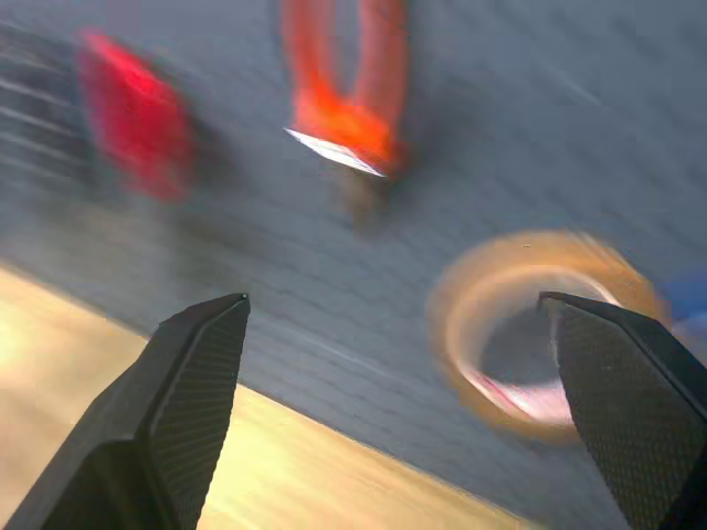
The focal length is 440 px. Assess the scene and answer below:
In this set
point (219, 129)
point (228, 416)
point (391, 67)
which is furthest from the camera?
point (219, 129)

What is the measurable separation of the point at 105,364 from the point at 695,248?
0.448m

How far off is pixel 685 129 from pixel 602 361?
154mm

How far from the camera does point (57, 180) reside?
361 mm

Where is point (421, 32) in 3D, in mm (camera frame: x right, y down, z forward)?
(34, -107, 199)

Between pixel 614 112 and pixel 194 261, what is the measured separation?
0.284 m

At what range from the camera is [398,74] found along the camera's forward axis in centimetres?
21.2

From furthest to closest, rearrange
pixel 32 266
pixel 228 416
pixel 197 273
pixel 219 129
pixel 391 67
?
1. pixel 32 266
2. pixel 197 273
3. pixel 219 129
4. pixel 391 67
5. pixel 228 416

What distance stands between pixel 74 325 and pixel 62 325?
0.040ft

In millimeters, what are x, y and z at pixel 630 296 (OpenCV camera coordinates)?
(144, 16, 220)

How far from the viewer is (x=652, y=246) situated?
0.205 m

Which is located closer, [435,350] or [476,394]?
[476,394]

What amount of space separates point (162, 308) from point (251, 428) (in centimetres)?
13.2

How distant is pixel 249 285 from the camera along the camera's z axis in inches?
12.70

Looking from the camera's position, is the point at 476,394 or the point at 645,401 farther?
the point at 476,394

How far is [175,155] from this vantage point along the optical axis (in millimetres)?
290

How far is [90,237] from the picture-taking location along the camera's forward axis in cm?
38.4

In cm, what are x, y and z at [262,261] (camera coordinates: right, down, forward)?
(-6.0, -0.2, 30.5)

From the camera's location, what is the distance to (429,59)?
0.203 metres

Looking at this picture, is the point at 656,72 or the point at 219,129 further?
the point at 219,129

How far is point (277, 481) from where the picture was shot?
32.9cm

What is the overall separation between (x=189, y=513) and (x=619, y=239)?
0.217 metres

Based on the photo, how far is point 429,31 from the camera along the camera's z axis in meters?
0.198
